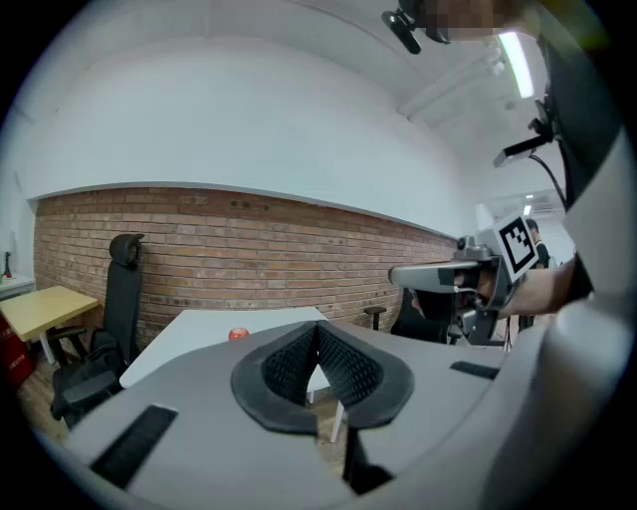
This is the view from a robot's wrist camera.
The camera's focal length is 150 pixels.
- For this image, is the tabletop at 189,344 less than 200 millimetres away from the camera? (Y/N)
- N.
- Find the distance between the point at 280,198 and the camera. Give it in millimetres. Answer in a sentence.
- The camera is 857 millimetres from the point at 280,198.
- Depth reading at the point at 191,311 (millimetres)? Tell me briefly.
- 652 millimetres or so.
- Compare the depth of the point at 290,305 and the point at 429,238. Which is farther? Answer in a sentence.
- That's the point at 429,238.
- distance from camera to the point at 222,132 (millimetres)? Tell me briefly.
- 580 millimetres, roughly.
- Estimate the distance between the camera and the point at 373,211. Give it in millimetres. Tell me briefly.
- Estimated at 987 millimetres.
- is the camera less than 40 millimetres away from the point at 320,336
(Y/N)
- N.
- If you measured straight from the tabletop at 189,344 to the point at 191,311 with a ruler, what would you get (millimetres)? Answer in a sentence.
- It's about 326 millimetres.
